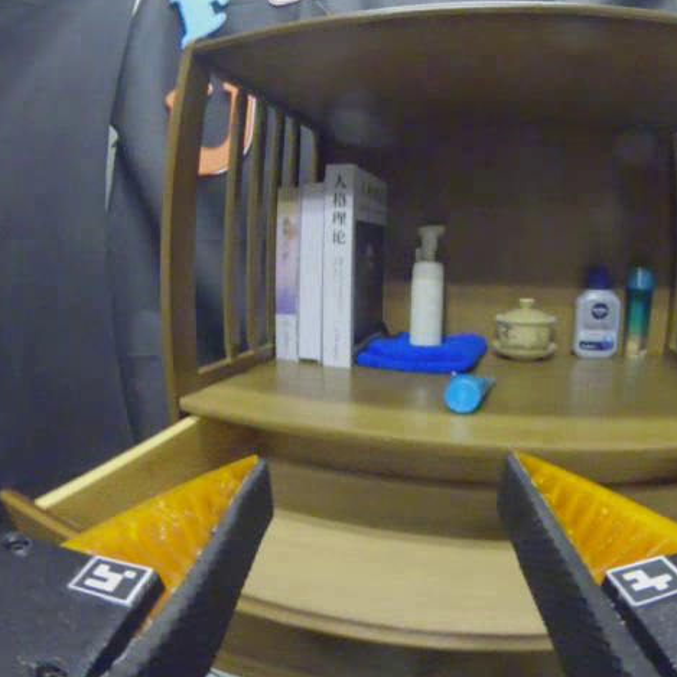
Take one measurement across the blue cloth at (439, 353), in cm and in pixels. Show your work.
Actual span ≈ 15.0 cm
Endpoints: (361, 353), (484, 353)
Apparent span = 484 − 361 = 123 px
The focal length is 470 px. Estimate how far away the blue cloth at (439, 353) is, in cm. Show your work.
Depth = focal length × actual span / apparent span = 470 × 15.0 / 123 = 57.3 cm
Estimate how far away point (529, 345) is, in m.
0.57
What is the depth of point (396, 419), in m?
0.38
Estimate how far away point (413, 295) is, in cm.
64.3
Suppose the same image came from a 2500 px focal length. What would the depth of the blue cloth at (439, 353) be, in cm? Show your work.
Depth = focal length × actual span / apparent span = 2500 × 15.0 / 123 = 304.9 cm
